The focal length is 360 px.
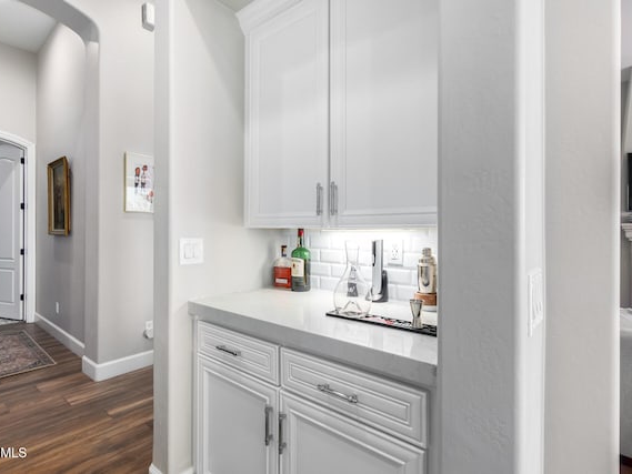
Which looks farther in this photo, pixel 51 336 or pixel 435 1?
pixel 51 336

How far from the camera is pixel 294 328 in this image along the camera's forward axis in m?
1.26

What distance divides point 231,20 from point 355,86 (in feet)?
2.96

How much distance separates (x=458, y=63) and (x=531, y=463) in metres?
0.90

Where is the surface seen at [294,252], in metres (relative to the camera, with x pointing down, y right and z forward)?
(0.09, -0.13, 2.07)

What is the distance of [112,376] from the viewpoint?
3040 millimetres

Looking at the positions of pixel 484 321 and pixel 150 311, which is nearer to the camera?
pixel 484 321

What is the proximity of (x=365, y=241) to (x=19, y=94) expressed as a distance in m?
5.20

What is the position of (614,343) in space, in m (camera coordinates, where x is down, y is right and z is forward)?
(0.29, 0.82, 1.01)

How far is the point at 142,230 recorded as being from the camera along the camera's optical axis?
129 inches

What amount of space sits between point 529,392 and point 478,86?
26.2 inches

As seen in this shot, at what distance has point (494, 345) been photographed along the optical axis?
0.74m

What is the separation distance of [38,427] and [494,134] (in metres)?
3.01

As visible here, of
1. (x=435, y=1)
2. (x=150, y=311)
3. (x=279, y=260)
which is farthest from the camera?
(x=150, y=311)

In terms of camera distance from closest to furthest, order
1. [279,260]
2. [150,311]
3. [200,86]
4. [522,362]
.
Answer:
1. [522,362]
2. [200,86]
3. [279,260]
4. [150,311]

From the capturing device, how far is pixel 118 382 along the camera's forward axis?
116 inches

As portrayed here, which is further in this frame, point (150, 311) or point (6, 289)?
point (6, 289)

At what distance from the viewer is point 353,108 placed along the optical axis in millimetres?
1503

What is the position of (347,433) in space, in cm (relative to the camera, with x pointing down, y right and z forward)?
(62, 10, 112)

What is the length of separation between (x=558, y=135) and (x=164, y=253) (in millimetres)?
1573

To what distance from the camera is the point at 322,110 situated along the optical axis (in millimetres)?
1608

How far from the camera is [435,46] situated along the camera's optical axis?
4.19ft

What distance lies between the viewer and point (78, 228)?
3351 millimetres
